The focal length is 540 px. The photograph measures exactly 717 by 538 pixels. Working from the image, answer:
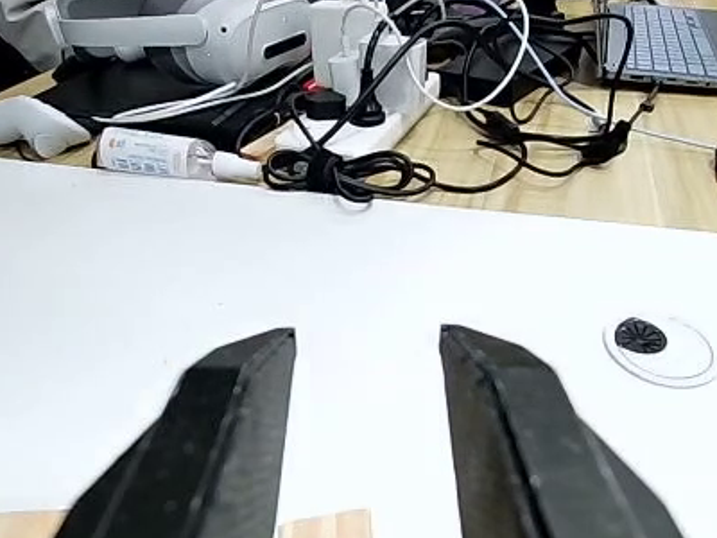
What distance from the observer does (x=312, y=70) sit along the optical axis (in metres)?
0.604

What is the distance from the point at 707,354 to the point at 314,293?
22.6cm

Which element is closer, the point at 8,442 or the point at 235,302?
the point at 8,442

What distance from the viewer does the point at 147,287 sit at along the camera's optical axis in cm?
35.8

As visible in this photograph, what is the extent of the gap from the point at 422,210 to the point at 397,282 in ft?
0.289

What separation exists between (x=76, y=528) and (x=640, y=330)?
31.5cm

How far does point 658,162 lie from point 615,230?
0.143m

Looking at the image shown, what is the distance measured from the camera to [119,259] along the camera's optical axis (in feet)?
1.267

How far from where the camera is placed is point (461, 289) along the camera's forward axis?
343 mm

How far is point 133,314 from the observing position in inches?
13.29

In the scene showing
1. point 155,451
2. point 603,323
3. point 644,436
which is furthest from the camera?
point 603,323

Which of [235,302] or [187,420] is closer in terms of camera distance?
[187,420]

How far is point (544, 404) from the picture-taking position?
0.218ft

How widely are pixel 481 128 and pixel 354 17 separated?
0.522 feet

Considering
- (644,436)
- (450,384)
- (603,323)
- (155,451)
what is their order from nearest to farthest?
(155,451) < (450,384) < (644,436) < (603,323)

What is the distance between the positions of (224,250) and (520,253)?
0.206 metres

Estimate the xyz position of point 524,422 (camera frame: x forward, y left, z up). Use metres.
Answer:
(0.064, -0.020, -0.018)

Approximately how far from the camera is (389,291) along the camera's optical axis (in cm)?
34.4

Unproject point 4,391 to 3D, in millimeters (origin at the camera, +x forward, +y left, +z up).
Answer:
(292, 190, -66)

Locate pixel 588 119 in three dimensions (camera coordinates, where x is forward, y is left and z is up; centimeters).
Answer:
(55.9, -23.3, 15.0)

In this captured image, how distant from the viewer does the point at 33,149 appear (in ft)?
1.830

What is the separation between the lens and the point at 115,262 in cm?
38.2

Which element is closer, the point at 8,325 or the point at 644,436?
the point at 644,436
